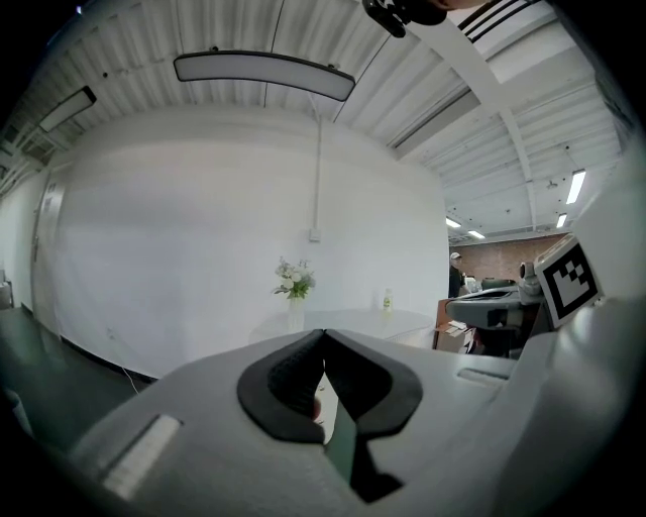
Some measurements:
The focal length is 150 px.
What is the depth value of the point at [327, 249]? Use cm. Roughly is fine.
117 centimeters
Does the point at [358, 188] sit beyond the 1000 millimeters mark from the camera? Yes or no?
Yes
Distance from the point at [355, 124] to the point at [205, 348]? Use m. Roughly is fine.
2.43 meters
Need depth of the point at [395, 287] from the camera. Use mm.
1394 millimeters
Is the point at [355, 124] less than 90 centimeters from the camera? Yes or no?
No
